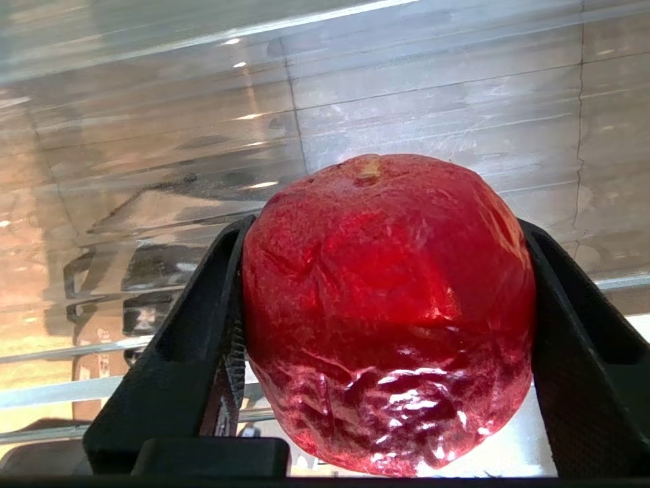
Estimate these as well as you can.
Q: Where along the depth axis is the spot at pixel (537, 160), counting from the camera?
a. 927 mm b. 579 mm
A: a
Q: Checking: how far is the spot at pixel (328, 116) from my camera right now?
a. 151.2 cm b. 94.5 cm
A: b
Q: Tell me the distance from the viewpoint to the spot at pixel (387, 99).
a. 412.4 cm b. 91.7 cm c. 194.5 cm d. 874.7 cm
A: b
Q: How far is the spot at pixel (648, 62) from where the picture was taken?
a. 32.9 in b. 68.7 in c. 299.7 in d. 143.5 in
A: a
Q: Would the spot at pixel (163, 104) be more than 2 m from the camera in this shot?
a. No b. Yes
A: a
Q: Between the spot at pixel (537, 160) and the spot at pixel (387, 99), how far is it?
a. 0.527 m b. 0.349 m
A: b
